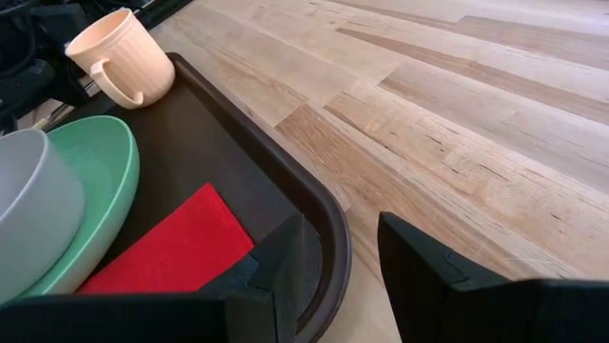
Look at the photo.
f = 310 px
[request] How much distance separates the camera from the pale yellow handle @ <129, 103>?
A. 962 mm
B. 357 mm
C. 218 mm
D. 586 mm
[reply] B.
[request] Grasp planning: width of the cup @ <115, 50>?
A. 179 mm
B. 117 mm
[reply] B.
